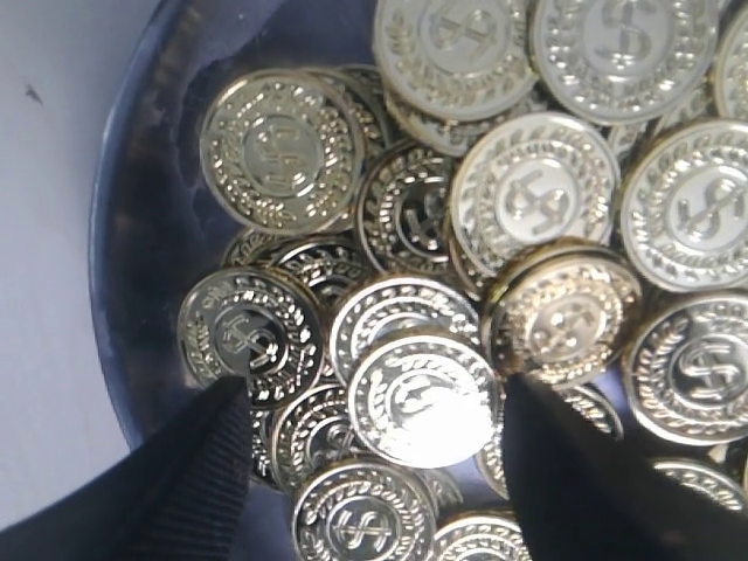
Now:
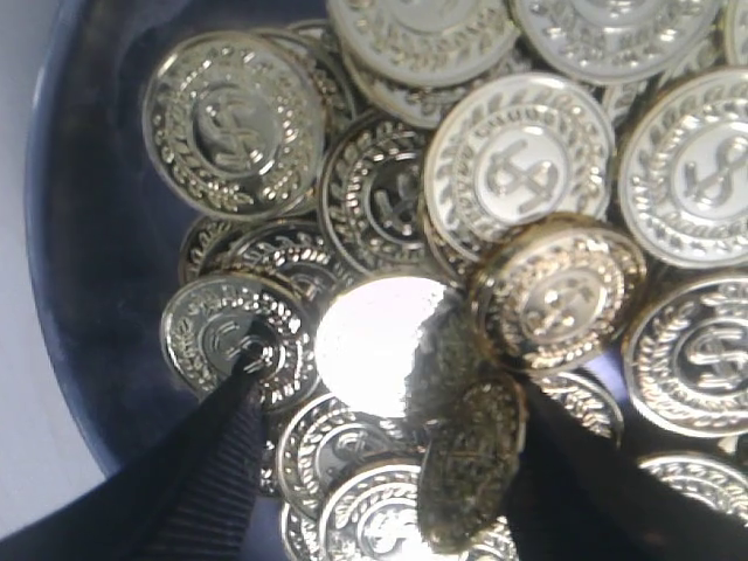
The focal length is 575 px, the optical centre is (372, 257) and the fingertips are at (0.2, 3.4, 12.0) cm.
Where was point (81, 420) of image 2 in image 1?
[119, 407]
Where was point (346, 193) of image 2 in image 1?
[379, 210]
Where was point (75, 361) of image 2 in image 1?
[121, 357]
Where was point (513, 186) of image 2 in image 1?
[529, 210]
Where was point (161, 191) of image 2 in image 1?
[212, 206]
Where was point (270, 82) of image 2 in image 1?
[315, 113]
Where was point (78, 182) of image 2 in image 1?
[140, 195]
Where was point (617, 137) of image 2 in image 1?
[621, 172]
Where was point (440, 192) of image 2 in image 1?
[464, 211]
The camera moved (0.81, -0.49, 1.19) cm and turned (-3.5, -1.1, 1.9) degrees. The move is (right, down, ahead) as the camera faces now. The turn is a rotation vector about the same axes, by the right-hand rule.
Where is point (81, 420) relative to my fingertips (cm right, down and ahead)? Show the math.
In image 1: (119, 407)
Lens distortion: small
Corrected for the turn = (119, 407) rotated by (3.5, 1.1, -1.9) degrees = (140, 377)
Parallax in x = 140 − 81 = 59 px
Pixels from centre = 140 − 372 = -232 px
Depth = (focal length × move right − pixels from centre × move ahead) / parallax = (575 × 0.81 − (-232) × 1.19) / 59 = (465.75 − (-276.08)) / 59 = 741.83 / 59 = 12.6 cm
Right of the camera = (x − centre x) × depth / focal length = (81 − 372) × 12.6 / 575 = -6.4 cm
Down from the camera = (y − centre y) × depth / focal length = (420 − 257) × 12.6 / 575 = 3.6 cm
Offset = (right, down, depth) − fingertips = (-6.4, 3.6, 12.6) − (0.2, 3.4, 12.0) = (-6.6, 0.2, 0.6) cm
Between the fingers? no
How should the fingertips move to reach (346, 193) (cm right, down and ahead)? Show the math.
In image 1: (379, 210)
Lens distortion: small
Corrected for the turn = (379, 210) rotated by (3.5, 1.1, -1.9) degrees = (388, 174)
Parallax in x = 388 − 346 = 42 px
Pixels from centre = 388 − 372 = 16 px
Depth = (focal length × move right − pixels from centre × move ahead) / parallax = (575 × 0.81 − 16 × 1.19) / 42 = (465.75 − 19.04) / 42 = 446.71 / 42 = 10.6 cm
Right of the camera = (x − centre x) × depth / focal length = (346 − 372) × 10.6 / 575 = -0.5 cm
Down from the camera = (y − centre y) × depth / focal length = (193 − 257) × 10.6 / 575 = -1.2 cm
Offset = (right, down, depth) − fingertips = (-0.5, -1.2, 10.6) − (0.2, 3.4, 12.0) = (-0.7, -4.6, -1.4) cm
Between the fingers? no
